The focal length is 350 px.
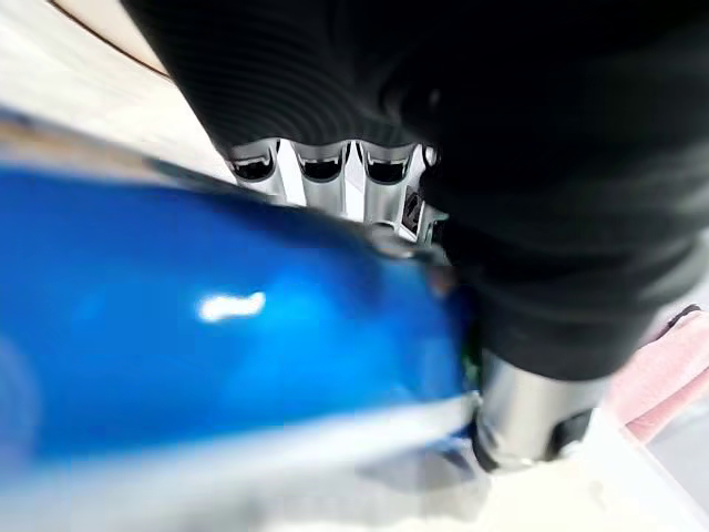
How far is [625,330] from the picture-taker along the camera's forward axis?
8.0cm

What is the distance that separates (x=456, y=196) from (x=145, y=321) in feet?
0.21

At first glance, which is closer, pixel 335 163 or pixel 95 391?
pixel 95 391

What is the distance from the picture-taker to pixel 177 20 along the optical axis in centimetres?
6.3

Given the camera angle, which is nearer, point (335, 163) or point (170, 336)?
point (170, 336)

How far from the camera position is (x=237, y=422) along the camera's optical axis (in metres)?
0.09

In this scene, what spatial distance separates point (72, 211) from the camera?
2.60 inches

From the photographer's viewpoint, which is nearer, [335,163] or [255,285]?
[255,285]

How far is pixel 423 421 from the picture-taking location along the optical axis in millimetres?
91

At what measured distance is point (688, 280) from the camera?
7.4 centimetres

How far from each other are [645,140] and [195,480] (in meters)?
0.12

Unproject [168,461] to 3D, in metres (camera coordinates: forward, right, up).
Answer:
(0.083, -0.046, -0.042)

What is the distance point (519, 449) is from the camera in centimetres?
9.3

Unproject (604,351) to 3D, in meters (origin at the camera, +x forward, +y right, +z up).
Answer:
(0.080, 0.056, -0.015)

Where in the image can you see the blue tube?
(211, 333)

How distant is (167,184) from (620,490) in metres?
0.18

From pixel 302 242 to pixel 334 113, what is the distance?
0.104ft

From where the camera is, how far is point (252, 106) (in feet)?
0.28
